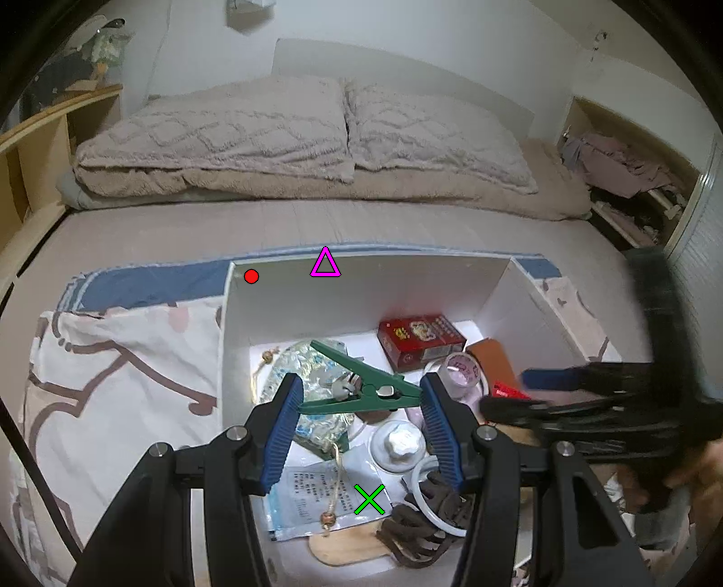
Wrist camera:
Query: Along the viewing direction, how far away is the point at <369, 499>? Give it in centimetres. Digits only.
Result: 17.6
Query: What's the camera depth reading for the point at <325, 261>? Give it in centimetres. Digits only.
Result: 22.9
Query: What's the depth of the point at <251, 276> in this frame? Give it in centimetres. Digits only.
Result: 21.7
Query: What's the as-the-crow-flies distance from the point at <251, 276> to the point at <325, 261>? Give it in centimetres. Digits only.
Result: 6.4
